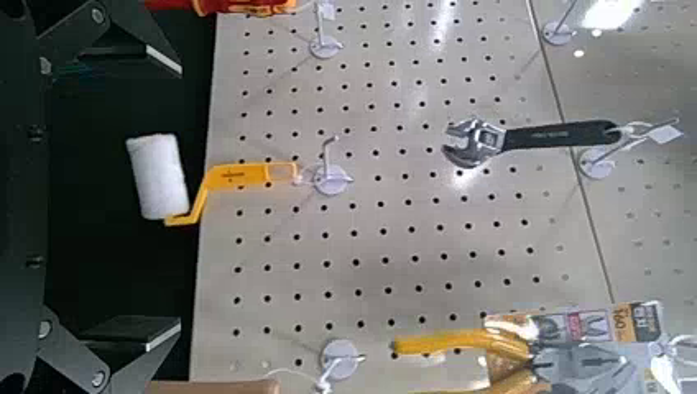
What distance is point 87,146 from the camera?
1.323 ft

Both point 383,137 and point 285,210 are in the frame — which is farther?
point 383,137

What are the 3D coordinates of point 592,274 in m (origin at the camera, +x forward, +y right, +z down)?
(0.342, 0.235, 0.074)

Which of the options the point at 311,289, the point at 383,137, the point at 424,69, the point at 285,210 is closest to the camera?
the point at 311,289

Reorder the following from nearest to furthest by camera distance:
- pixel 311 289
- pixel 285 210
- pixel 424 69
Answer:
pixel 311 289, pixel 285 210, pixel 424 69

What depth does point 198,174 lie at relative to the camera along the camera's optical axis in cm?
39.1

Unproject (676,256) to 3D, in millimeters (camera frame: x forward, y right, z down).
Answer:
(347, 321, 57)

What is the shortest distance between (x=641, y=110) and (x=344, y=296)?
39.2cm

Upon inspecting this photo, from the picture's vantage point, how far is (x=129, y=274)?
1.177 feet

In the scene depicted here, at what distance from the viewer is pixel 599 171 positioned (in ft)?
1.222

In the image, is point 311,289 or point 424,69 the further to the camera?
point 424,69

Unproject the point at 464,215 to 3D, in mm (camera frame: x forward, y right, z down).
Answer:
(361, 116, 17)

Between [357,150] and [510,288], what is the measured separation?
206 millimetres

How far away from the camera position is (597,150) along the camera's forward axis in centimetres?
38.0

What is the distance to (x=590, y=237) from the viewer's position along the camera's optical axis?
353mm

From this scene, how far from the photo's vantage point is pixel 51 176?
1.286 feet

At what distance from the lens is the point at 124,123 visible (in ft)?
1.352

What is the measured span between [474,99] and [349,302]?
0.265 m

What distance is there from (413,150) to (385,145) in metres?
0.031

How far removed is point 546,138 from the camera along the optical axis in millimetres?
288

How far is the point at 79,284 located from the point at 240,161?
7.96 inches

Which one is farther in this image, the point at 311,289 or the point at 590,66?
the point at 590,66

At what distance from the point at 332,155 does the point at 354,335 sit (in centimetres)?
18.4
